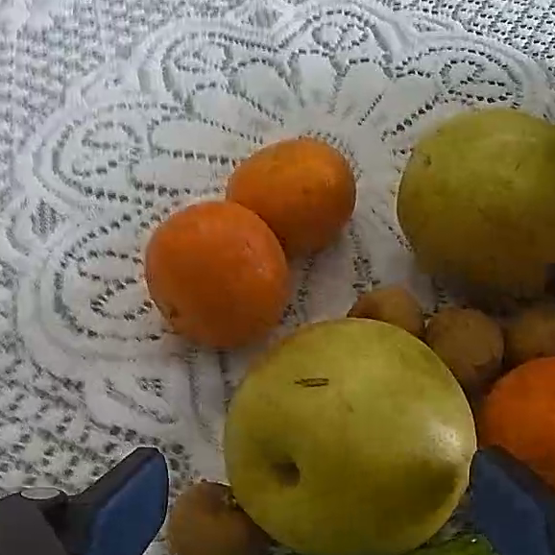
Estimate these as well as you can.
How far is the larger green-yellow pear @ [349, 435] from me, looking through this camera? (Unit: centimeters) around 15.6 cm
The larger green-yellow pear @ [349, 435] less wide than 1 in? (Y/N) N
